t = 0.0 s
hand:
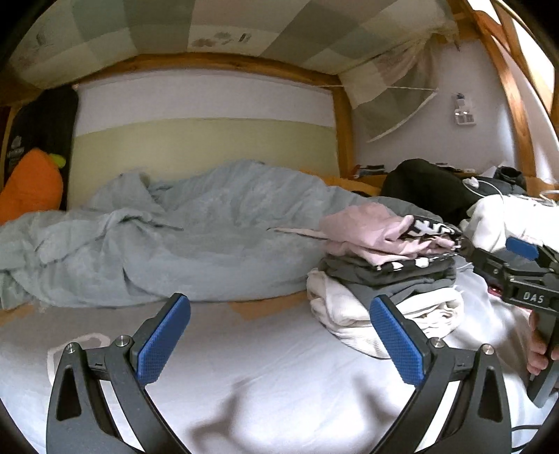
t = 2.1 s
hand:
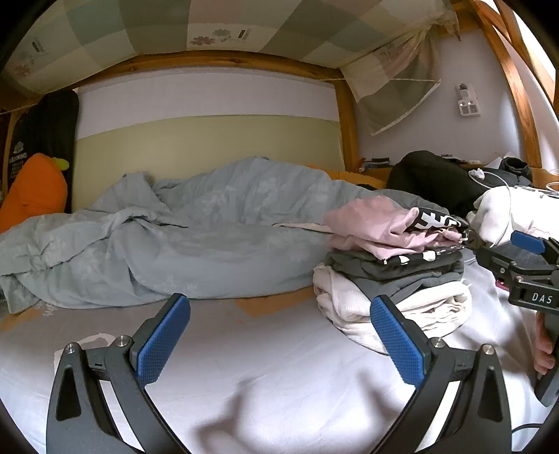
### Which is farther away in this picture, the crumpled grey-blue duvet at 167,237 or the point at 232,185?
I'd go with the point at 232,185.

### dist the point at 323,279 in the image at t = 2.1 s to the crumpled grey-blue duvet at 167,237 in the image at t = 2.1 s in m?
I'd say 0.310 meters.

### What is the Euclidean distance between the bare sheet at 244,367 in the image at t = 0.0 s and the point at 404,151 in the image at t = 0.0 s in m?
1.040 meters

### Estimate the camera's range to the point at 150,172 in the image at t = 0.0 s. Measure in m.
Its depth is about 0.770 meters.

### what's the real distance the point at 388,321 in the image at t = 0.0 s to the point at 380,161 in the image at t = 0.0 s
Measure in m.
Somewhere around 1.096 meters.

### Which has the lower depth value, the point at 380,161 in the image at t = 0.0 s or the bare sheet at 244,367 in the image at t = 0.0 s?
Pretty sure it's the bare sheet at 244,367 in the image at t = 0.0 s.

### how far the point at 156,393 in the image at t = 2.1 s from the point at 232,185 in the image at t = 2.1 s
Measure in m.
Around 0.613 meters.

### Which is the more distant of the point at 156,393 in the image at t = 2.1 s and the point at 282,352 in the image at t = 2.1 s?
I'd go with the point at 282,352 in the image at t = 2.1 s.

